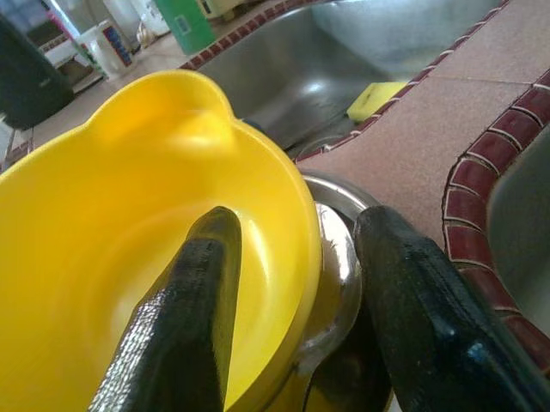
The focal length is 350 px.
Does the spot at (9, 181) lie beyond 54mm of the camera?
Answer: yes
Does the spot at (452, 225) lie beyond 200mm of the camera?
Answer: no
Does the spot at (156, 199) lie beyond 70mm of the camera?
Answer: yes
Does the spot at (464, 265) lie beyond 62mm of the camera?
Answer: yes
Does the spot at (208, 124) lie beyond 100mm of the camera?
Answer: yes
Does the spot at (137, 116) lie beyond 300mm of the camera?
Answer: no
